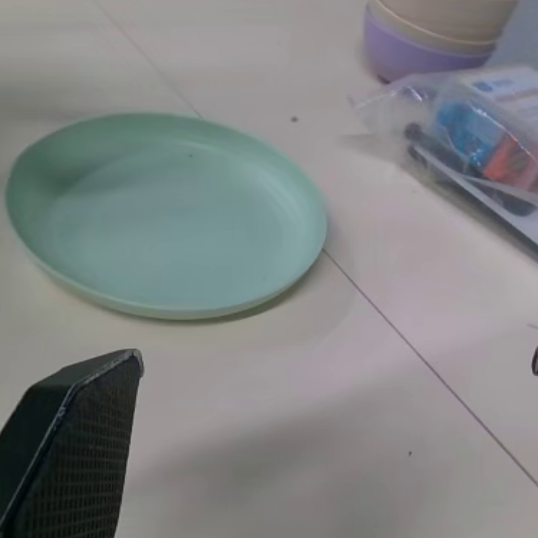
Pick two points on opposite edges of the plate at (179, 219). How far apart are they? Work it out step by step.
Real size ≈ 19.5 cm
Edge pixels: (5, 190), (322, 243)
Size in the image = √((322 − 5)² + (243 − 190)²) = 321 px
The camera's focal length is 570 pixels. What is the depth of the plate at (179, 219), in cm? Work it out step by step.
Depth = focal length × real size / size in the image = 570 × 19.5 / 321 = 34.6 cm
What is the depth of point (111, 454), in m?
0.09
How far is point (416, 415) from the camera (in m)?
0.30
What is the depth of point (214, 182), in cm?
39.5
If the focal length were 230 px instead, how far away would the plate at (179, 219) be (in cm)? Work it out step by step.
Depth = focal length × real size / size in the image = 230 × 19.5 / 321 = 14.0 cm
